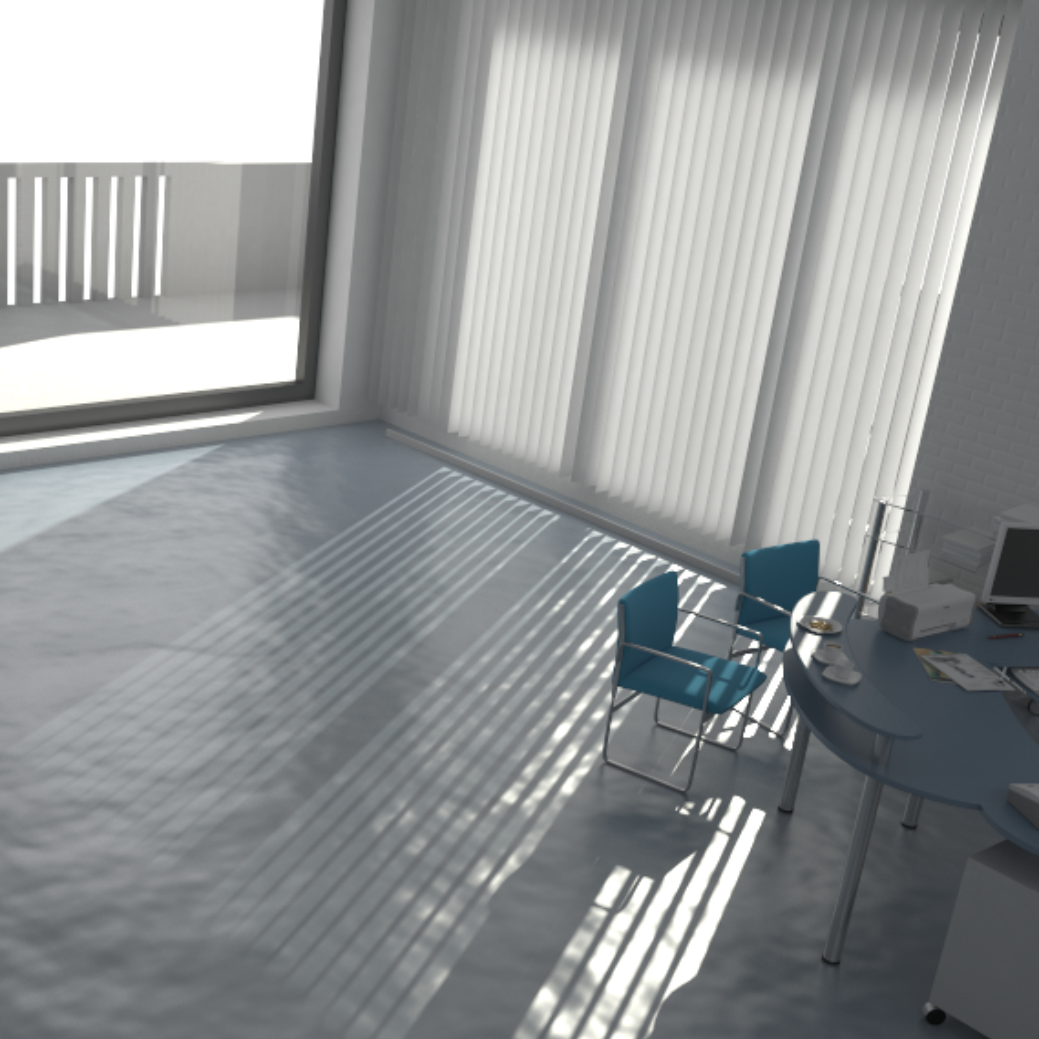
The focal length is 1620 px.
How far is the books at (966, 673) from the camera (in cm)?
590.1
